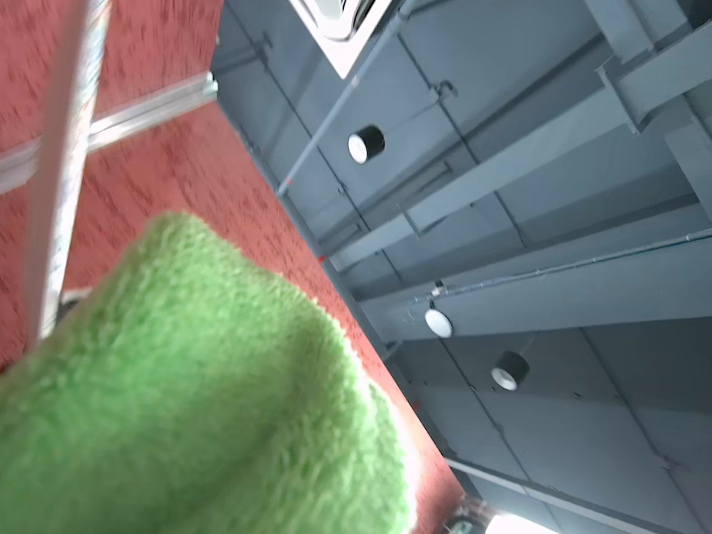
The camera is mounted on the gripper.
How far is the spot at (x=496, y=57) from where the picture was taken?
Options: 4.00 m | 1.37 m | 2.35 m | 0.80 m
2.35 m
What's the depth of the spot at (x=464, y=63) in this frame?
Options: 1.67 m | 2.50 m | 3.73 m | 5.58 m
2.50 m
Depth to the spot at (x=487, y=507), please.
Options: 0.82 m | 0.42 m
0.82 m
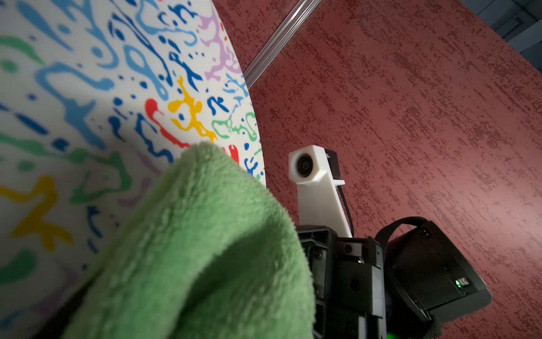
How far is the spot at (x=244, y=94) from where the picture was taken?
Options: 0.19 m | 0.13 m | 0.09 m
0.13 m
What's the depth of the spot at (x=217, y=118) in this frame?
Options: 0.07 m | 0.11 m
0.11 m
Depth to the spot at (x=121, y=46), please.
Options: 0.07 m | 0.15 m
0.07 m
